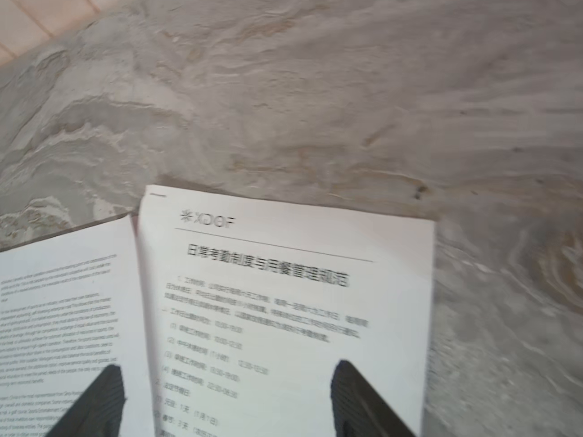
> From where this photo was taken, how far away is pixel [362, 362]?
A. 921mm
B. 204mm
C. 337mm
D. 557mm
B.
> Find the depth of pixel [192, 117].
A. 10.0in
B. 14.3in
A.
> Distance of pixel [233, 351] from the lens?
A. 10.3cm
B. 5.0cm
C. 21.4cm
C.
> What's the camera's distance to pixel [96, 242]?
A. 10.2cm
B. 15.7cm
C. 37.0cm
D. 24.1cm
D.
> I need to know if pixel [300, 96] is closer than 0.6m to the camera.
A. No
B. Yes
B.
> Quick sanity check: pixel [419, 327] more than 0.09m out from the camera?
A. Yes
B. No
A.
